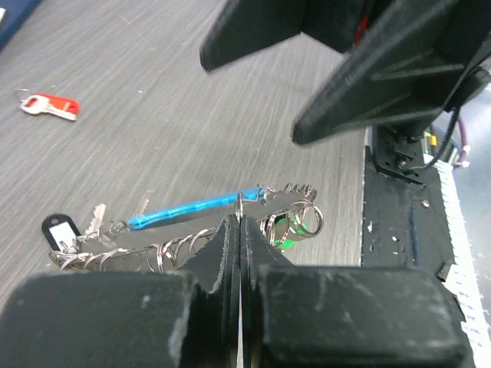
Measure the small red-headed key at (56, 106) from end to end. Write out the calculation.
Real size ≈ 5.9 cm
Endpoints: (20, 101), (79, 110)
Size in pixels = √((79 − 20)² + (110 − 101)²) = 60 px
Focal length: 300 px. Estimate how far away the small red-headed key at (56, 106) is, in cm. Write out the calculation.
Depth = focal length × real size / size in pixels = 300 × 5.9 / 60 = 29.5 cm
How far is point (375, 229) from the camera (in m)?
0.320
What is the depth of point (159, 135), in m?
0.325
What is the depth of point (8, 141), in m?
0.277
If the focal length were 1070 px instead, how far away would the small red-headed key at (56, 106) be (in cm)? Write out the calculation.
Depth = focal length × real size / size in pixels = 1070 × 5.9 / 60 = 105.2 cm
